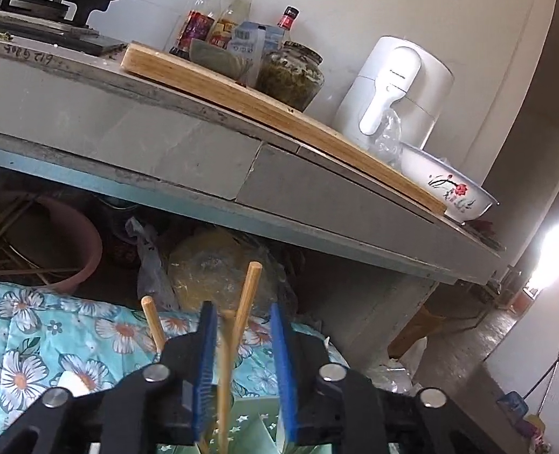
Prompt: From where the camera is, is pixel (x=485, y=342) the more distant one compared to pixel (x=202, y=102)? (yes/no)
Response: Yes

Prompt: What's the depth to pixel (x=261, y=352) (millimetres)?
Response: The depth is 445 mm.

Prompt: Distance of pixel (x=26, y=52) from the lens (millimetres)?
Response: The camera is 152 mm from pixel (x=26, y=52).

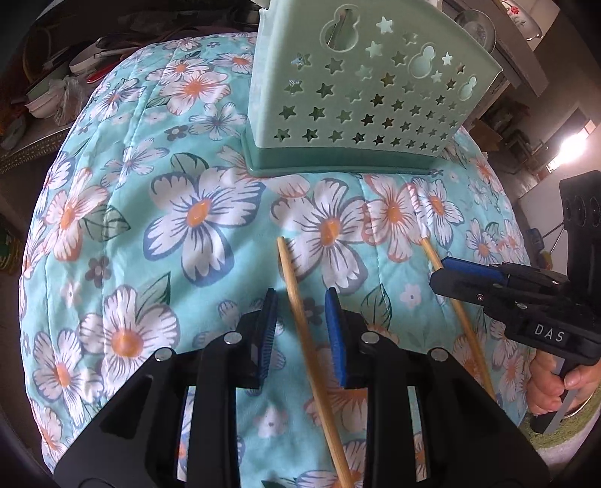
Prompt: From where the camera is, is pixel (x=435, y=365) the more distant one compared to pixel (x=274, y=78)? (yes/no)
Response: No

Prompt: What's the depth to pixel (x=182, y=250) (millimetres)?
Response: The depth is 113 mm.

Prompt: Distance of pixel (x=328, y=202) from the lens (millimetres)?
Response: The camera is 149 mm from pixel (x=328, y=202).

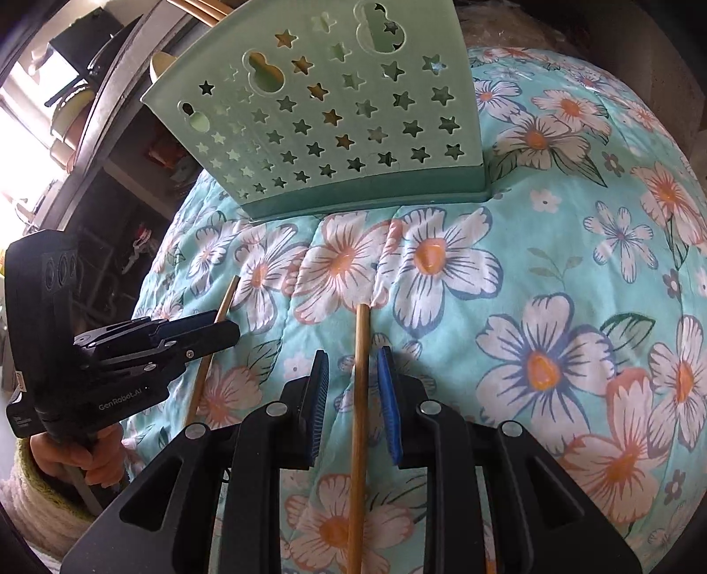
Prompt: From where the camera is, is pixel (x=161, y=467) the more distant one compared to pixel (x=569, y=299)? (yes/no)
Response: No

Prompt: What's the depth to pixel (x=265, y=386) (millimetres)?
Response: The depth is 144 mm.

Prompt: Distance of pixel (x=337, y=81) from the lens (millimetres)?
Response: The camera is 97 mm from pixel (x=337, y=81).

